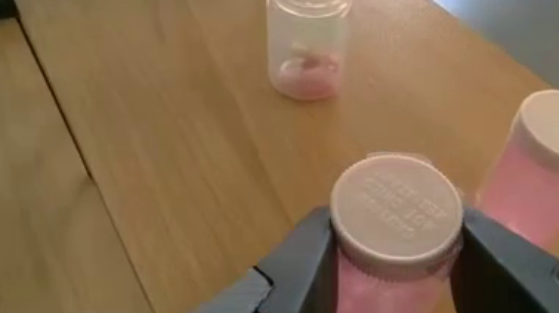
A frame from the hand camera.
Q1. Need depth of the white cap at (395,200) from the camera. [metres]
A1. 0.093 m

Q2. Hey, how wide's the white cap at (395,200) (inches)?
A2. 1.0 in

